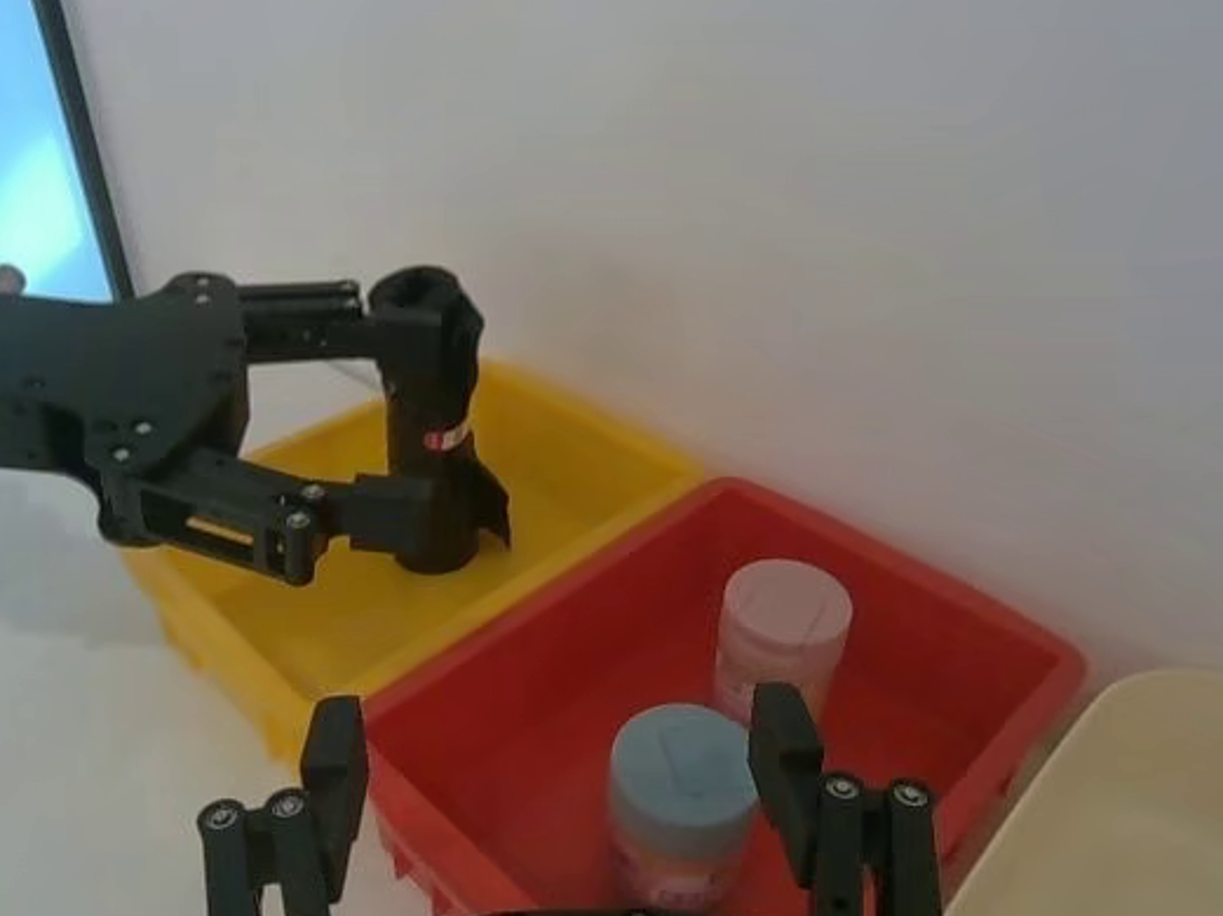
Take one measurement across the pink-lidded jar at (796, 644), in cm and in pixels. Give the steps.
Actual span ≈ 4.8 cm
Edges: (718, 637), (844, 649)
Span in pixels = √((844 - 718)² + (649 - 637)²) = 127 px
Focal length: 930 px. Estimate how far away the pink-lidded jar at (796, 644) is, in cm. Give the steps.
Distance from the camera = focal length × actual span / span in pixels = 930 × 4.8 / 127 = 35.1 cm
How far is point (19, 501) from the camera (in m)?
0.551
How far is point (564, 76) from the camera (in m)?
0.448
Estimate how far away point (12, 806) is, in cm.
39.0
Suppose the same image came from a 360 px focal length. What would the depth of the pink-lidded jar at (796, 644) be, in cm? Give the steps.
Distance from the camera = focal length × actual span / span in pixels = 360 × 4.8 / 127 = 13.6 cm
